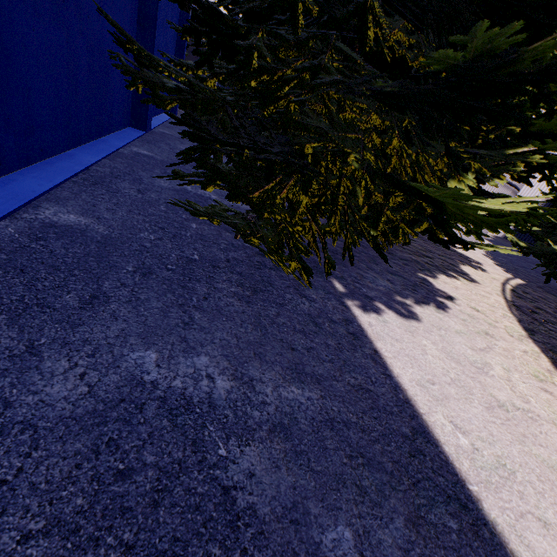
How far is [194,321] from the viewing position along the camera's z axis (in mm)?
2545

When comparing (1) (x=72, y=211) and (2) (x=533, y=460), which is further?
(1) (x=72, y=211)

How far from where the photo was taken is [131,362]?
78.2 inches

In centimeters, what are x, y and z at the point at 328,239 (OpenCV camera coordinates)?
(108, -84, 603)

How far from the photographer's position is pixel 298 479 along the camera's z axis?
1.69 m

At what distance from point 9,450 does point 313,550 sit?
1.60m

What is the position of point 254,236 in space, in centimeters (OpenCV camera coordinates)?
(-25, -43, 287)

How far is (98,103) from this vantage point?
621cm

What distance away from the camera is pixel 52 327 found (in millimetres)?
2014

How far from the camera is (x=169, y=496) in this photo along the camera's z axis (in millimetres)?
1418

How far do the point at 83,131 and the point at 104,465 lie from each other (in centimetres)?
656

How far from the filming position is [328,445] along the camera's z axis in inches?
76.7

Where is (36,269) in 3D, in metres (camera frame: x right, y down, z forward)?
(-2.12, -0.08, 2.45)

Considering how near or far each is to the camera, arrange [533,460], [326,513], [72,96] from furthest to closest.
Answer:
1. [72,96]
2. [533,460]
3. [326,513]

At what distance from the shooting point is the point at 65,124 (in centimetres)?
490

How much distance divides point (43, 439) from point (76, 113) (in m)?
6.02

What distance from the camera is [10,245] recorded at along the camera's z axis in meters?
2.59

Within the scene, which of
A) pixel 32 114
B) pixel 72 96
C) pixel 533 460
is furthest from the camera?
pixel 72 96

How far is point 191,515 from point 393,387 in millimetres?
2017

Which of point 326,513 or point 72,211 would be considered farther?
point 72,211

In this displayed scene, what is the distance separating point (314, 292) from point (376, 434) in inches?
76.0

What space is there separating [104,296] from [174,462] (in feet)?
5.13

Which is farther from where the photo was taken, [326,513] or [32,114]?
[32,114]
